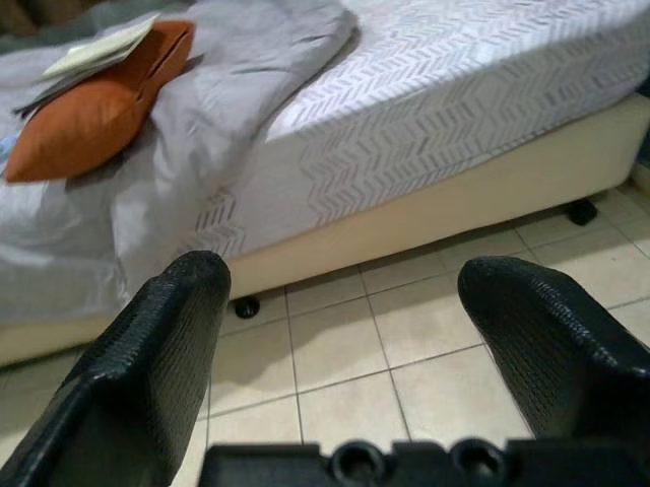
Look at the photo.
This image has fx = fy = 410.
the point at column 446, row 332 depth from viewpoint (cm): 81.9
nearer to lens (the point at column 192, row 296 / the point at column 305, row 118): point at column 192, row 296
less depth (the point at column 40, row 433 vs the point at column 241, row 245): point at column 40, row 433
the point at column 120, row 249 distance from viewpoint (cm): 63.9
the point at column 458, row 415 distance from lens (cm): 70.8
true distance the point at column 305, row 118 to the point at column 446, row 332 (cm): 49.3
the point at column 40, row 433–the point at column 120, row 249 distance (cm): 64.9
